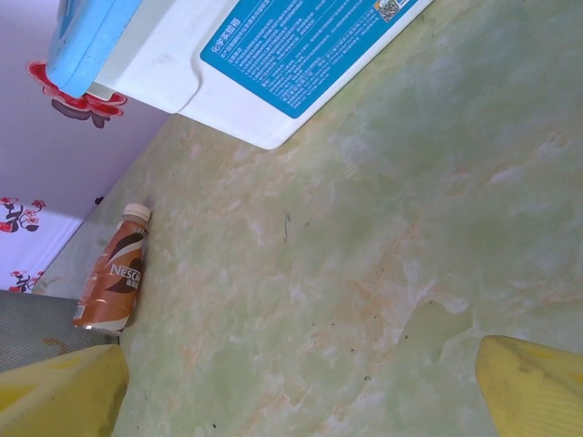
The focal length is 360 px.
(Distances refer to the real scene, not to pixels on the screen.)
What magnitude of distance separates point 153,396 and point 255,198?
0.235 metres

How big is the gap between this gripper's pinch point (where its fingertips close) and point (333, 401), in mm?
162

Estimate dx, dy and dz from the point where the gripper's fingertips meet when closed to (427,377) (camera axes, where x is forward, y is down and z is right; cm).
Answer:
(10.3, 5.2, 7.3)

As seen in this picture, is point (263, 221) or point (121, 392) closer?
point (121, 392)

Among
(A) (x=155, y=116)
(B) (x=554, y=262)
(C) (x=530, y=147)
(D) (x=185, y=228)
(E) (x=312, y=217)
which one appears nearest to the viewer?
(B) (x=554, y=262)

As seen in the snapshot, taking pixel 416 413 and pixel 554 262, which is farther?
pixel 416 413

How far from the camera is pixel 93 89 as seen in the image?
0.222 metres

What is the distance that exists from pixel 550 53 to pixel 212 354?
1.091 feet

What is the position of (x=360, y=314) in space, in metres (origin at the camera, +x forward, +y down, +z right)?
(0.235, 0.063, 0.044)

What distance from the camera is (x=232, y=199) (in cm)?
36.6

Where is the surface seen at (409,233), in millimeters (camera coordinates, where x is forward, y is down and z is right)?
(226, 9, 74)

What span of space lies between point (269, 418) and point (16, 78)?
514 mm

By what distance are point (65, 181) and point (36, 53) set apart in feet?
0.756

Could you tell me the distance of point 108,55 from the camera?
195 millimetres

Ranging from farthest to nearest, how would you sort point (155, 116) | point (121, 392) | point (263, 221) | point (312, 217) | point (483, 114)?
point (155, 116) → point (263, 221) → point (312, 217) → point (483, 114) → point (121, 392)

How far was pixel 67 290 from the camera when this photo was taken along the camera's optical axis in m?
0.637

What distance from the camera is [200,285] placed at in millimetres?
364

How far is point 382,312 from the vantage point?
22.4cm

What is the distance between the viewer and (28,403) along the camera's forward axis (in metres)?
0.064

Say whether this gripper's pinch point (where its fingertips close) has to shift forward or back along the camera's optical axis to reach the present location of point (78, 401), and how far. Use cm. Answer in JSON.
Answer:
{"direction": "back", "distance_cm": 1.7}

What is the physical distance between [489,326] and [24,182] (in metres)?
0.693

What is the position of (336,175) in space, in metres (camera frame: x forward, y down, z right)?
(0.281, -0.035, 0.034)

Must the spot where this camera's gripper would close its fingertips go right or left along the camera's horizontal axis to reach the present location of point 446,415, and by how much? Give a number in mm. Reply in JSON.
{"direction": "right", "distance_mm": 79}

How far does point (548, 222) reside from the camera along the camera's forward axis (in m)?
0.177

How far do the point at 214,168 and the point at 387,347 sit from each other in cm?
27.6

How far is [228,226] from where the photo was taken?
14.12 inches

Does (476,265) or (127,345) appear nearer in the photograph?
(476,265)
